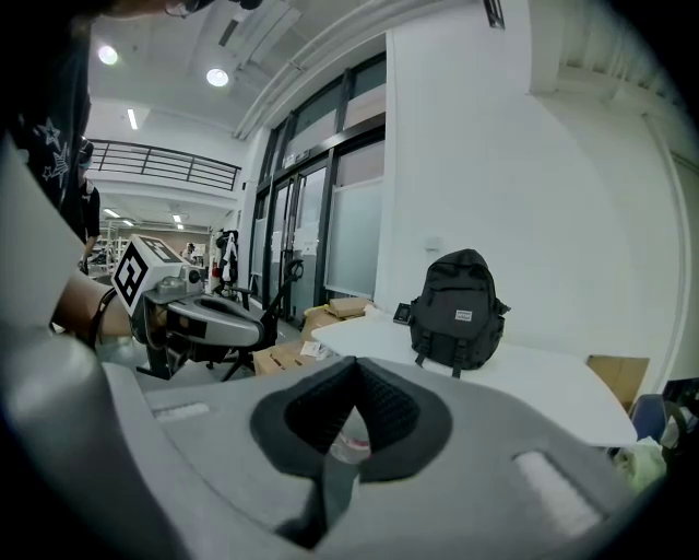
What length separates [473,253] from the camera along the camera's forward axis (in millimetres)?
503

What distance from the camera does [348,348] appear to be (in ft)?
2.00

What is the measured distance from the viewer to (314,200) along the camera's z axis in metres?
2.14

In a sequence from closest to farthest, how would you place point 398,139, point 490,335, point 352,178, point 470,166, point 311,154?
point 490,335, point 470,166, point 398,139, point 352,178, point 311,154

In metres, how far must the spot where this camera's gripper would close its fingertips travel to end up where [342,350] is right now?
0.53

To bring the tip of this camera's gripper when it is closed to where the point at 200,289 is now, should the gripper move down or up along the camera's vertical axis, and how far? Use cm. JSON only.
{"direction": "up", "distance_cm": 3.6}

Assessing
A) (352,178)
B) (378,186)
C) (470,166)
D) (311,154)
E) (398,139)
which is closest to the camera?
(470,166)

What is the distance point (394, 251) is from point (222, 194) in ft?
15.63

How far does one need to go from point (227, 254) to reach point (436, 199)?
360.0 cm

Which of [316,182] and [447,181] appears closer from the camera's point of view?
[447,181]

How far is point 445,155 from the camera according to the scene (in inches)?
34.07

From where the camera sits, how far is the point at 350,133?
5.282ft

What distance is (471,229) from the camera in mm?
815

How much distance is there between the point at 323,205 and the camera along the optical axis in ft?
6.18

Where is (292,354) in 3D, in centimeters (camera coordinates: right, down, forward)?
(-36.3, 47.8, 93.2)

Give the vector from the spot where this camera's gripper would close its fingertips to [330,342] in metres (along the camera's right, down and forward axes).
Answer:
(-0.077, 0.212, 0.532)

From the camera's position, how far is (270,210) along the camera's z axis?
276.6 centimetres

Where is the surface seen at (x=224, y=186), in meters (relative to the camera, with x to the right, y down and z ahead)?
(-3.405, -2.442, 3.467)

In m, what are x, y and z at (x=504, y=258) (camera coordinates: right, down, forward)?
(0.833, -0.102, 0.708)

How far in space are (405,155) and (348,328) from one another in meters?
1.25

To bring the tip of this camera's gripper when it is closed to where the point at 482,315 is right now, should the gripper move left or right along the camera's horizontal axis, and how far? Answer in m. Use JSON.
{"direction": "right", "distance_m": 0.391}

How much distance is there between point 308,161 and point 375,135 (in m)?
1.09

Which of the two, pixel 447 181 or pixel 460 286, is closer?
pixel 460 286

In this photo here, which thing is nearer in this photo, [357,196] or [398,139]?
[398,139]

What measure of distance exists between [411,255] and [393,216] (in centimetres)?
30.4

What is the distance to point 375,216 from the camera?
1.56m

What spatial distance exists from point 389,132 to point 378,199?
0.61m
